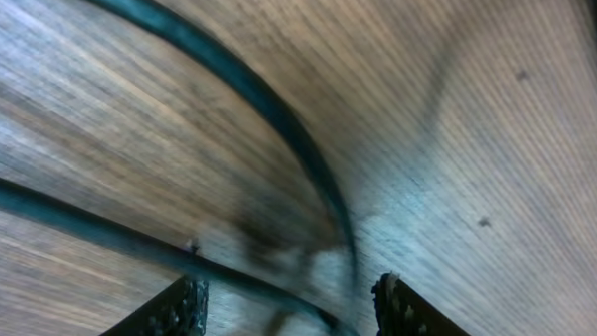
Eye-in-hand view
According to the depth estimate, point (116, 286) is nine centimetres from the camera.
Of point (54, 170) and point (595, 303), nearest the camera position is point (54, 170).
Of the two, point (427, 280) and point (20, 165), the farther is point (427, 280).
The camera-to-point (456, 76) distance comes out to nine centimetres.
